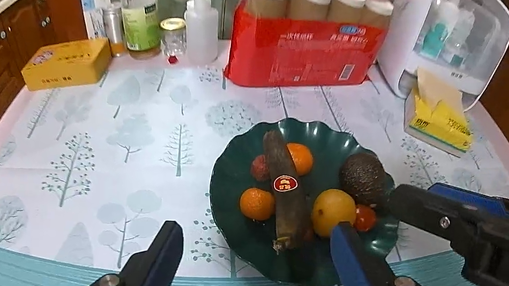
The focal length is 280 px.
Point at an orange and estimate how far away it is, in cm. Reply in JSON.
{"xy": [256, 203], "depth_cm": 29.9}
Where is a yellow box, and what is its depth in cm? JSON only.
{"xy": [75, 62], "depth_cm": 42.8}
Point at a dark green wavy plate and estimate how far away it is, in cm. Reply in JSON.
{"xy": [307, 267], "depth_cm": 28.5}
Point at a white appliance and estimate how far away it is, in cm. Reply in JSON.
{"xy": [452, 29], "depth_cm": 45.3}
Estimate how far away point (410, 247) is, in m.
0.318
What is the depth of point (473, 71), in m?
0.440
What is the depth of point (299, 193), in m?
0.293
